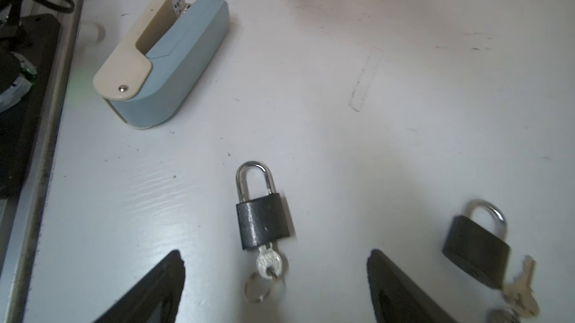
1. If the gripper visits the dark padlock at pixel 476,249 and then comes home, is the homeward part of the trip rightward as seen from the wrist camera?
a) yes
b) no
b)
2. Consider two statements: the silver key at pixel 269,263 is to the right of the dark padlock, and the silver key at pixel 269,263 is to the left of the dark padlock. Which statement holds, the second claim or the first claim?
a) the first claim
b) the second claim
b)
